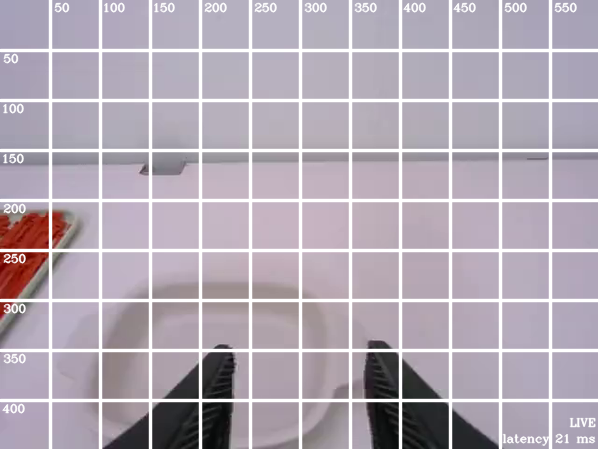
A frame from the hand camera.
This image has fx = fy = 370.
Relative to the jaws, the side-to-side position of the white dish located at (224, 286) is 2.8 inches left.
